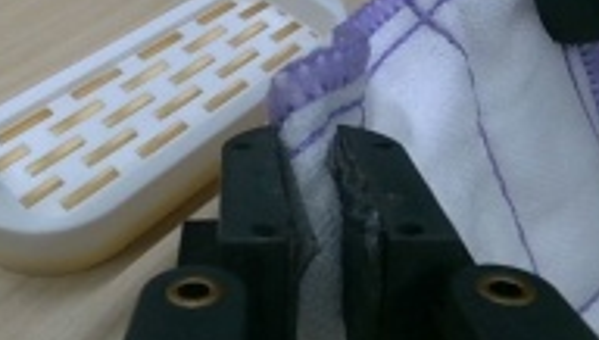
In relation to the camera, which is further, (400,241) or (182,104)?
(182,104)

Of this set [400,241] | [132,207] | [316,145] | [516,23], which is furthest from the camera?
[132,207]

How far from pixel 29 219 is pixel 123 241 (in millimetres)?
32

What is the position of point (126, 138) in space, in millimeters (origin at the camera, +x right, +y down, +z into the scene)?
(-61, -11, 233)

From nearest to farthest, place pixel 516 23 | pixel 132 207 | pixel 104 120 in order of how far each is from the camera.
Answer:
pixel 516 23 < pixel 132 207 < pixel 104 120

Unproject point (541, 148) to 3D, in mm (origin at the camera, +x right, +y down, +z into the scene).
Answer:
(55, -5, 158)

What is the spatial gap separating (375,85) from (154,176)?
0.102 metres

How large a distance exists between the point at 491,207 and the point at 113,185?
11.2cm

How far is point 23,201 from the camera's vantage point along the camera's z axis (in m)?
0.207

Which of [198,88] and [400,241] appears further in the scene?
[198,88]

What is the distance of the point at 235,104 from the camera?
23.3cm

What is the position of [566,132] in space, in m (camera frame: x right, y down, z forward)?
(0.062, -0.009, 0.163)

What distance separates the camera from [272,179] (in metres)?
0.090

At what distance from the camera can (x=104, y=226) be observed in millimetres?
201

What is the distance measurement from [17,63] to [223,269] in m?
0.216

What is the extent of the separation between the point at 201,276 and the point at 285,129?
0.119ft

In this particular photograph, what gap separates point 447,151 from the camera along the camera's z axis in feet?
0.446

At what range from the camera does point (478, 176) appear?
145 millimetres

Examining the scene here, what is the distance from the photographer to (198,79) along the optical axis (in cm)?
25.3

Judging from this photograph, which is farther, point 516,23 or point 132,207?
point 132,207

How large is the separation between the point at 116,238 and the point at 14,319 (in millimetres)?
38

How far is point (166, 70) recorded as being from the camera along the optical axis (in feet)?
0.837

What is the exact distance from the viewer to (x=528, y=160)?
0.156 meters
